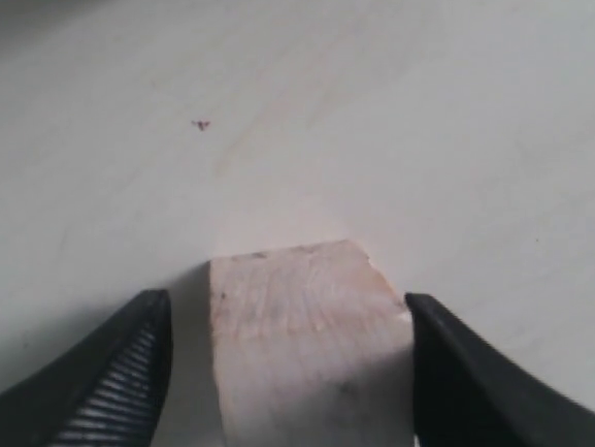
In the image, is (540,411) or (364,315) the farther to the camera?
(364,315)

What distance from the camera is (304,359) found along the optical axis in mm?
100

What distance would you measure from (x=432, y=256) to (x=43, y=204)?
101 millimetres

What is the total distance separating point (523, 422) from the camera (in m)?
0.07

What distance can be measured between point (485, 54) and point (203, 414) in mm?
121

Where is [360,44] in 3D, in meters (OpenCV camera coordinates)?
(0.015, -0.043, 0.120)

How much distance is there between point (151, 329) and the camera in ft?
0.33

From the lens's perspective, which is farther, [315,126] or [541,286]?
[541,286]

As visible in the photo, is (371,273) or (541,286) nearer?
(371,273)

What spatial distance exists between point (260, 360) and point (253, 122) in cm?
5.6

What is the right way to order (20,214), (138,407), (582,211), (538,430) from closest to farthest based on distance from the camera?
(538,430), (138,407), (20,214), (582,211)

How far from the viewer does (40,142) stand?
11.5 cm

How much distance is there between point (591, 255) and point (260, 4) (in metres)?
0.12

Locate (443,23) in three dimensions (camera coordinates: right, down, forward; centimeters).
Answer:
(3.5, -4.8, 12.1)

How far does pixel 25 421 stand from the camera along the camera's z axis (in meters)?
0.07

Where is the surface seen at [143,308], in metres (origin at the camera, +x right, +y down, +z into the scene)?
(-0.031, 0.017, 0.103)

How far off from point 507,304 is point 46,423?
12.6 centimetres

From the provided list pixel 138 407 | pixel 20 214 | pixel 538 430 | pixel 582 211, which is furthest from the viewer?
pixel 582 211

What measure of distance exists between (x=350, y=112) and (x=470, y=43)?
1.33 inches

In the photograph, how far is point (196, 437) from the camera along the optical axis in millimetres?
148

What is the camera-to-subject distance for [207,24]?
112 mm

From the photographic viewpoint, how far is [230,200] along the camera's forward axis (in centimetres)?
12.7

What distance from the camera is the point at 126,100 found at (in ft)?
0.38
